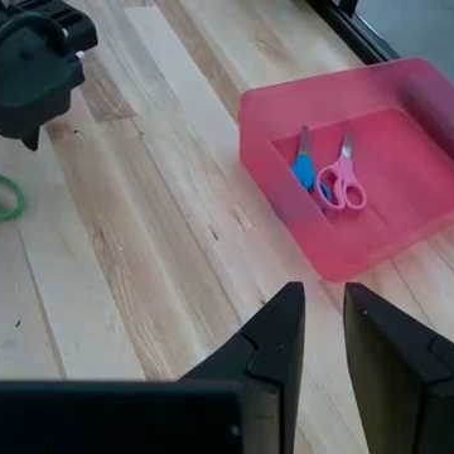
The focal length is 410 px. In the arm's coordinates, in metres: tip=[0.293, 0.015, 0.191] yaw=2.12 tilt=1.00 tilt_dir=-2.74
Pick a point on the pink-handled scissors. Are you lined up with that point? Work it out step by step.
Pink-handled scissors: pixel (349, 197)
Where the gripper would land if lowered vertically: (234, 434)
Gap right in the picture: about 0.099 m
Gap up in the picture: about 0.220 m
Picture right, in the arm's axes = (cos(yaw), sin(yaw)) = (cos(2.12), sin(2.12)) = (-0.522, 0.853)
Picture up, in the arm's axes = (-sin(yaw), cos(yaw)) = (-0.853, -0.522)
Move = gap right * picture right + gap up * picture up = 0.099 * (-0.522, 0.853) + 0.220 * (-0.853, -0.522) = (-0.239, -0.030) m
Goal = tip + move = (0.293, 0.015) + (-0.239, -0.030) = (0.054, -0.015) m
Length of the move = sqrt((-0.239)^2 + (-0.030)^2) = 0.241 m
Lined up (within 0.02 m)? 0.241 >= 0.02, so no
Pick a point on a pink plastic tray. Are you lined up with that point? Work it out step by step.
Pink plastic tray: pixel (439, 163)
Where the gripper would land if lowered vertically: (234, 434)
Gap right in the picture: about 0.219 m
Gap up in the picture: about 0.298 m
Picture right, in the arm's axes = (cos(yaw), sin(yaw)) = (cos(2.12), sin(2.12)) = (-0.522, 0.853)
Picture up, in the arm's axes = (-sin(yaw), cos(yaw)) = (-0.853, -0.522)
Move = gap right * picture right + gap up * picture up = 0.219 * (-0.522, 0.853) + 0.298 * (-0.853, -0.522) = (-0.369, 0.031) m
Goal = tip + move = (0.293, 0.015) + (-0.369, 0.031) = (-0.076, 0.046) m
Length of the move = sqrt((-0.369)^2 + 0.031^2) = 0.370 m
Lined up (within 0.02 m)? 0.370 >= 0.02, so no
